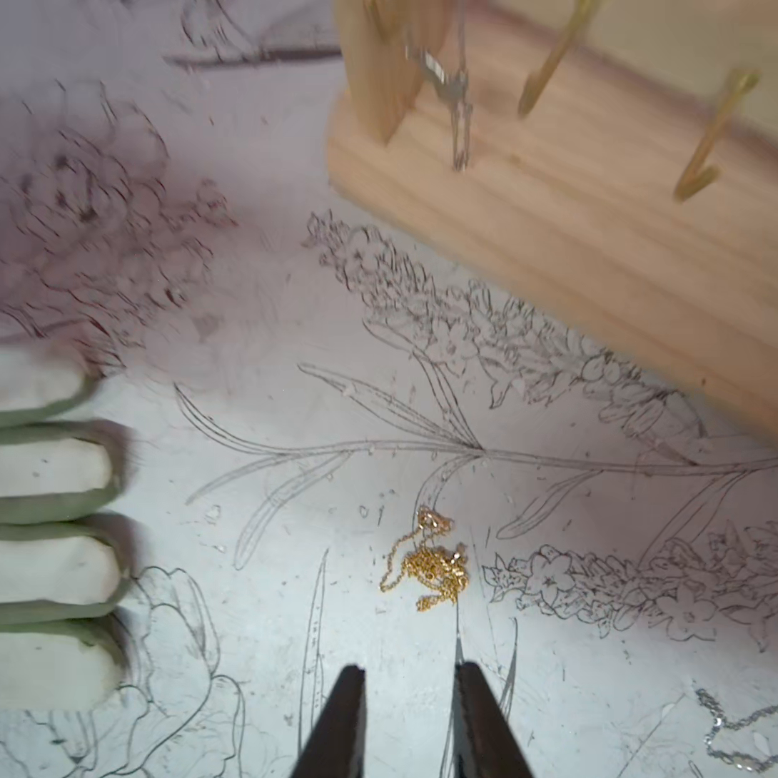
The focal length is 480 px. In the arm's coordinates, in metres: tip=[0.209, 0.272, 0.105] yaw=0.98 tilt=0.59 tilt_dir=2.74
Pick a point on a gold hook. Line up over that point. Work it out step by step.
Gold hook: pixel (741, 84)
Spot straight below the gripper: (441, 586)
Offset right in the image ≈ 0.077 m
Offset up in the image ≈ 0.128 m
Image right, in the arm's axes = (cos(yaw), sin(yaw)) = (cos(0.98), sin(0.98)) = (0.557, 0.830)
Image up, in the arm's axes = (-sin(yaw), cos(yaw)) = (-0.830, 0.557)
Move = offset right × image right + offset up × image up = 0.077 × (0.557, 0.830) + 0.128 × (-0.830, 0.557) = (-0.063, 0.135) m
New position = tip + move = (0.209, 0.272) + (-0.063, 0.135) = (0.146, 0.407) m
Distance to move = √((-0.063)² + 0.135²) = 0.149 m
Already lined up (within 0.02 m)? 0.149 ≥ 0.02, so no
